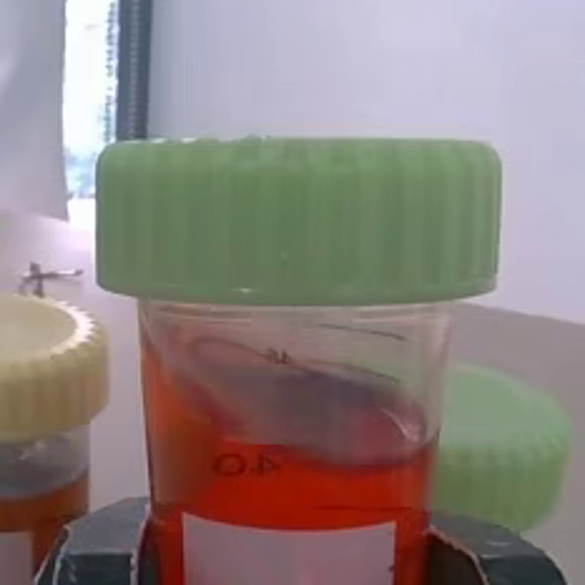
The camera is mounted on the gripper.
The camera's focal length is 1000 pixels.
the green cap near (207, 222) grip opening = 1.2 cm.
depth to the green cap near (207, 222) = 7.3 cm.
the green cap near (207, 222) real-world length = 3.1 cm.
